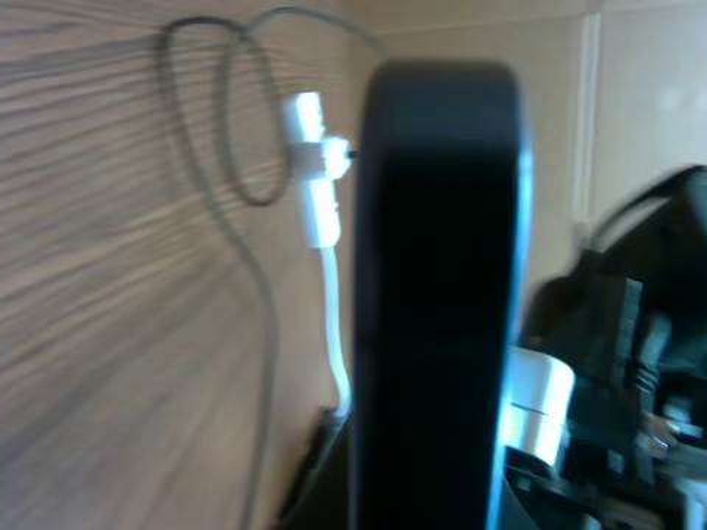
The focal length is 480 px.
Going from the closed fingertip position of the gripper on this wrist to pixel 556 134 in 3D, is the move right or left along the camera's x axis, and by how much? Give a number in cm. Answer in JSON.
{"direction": "right", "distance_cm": 37.6}

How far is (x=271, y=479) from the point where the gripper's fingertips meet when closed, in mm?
483

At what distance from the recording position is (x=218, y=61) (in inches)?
17.41

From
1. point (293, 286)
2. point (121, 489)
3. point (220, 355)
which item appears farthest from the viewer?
point (293, 286)

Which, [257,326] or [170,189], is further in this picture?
[257,326]

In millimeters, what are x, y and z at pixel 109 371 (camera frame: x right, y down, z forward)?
(-148, 65, 303)

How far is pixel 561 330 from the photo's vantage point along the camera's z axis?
0.208 m

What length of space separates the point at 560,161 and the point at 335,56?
0.461m

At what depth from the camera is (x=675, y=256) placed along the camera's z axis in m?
0.162

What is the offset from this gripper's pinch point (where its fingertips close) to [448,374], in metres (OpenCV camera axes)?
(0.004, -0.022, -0.045)

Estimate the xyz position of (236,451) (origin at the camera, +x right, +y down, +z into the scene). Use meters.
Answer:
(-0.107, 0.173, 0.451)

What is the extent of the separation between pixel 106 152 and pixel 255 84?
0.244 metres

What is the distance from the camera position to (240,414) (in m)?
0.463

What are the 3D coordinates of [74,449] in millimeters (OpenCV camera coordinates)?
(-154, 103, 275)

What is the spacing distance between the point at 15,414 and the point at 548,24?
909mm

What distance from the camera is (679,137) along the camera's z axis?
0.830 m

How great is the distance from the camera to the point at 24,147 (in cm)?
25.2

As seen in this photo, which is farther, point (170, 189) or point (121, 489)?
point (170, 189)

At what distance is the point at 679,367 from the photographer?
7.56 inches

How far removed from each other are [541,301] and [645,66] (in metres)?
0.796

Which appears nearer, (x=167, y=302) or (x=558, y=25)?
(x=167, y=302)

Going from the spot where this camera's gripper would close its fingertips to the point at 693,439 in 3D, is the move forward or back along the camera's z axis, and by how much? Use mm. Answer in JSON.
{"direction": "forward", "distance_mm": 110}

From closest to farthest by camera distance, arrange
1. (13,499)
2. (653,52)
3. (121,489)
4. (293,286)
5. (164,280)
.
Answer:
(13,499)
(121,489)
(164,280)
(293,286)
(653,52)

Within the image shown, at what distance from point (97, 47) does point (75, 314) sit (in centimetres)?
16.1

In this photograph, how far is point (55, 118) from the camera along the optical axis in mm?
270

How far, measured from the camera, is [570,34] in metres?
0.810

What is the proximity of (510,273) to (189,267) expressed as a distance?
371 millimetres
